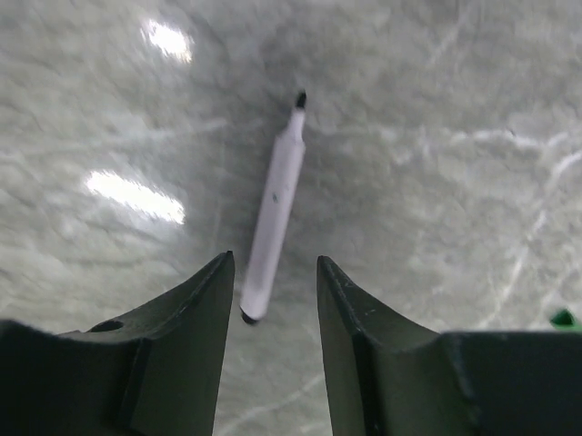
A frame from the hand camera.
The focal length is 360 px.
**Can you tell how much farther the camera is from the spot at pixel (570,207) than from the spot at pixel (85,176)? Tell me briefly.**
That's about 1.8 in.

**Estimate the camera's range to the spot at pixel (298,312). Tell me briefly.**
Roughly 7.6 in from the viewpoint.

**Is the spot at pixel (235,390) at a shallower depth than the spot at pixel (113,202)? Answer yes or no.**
no

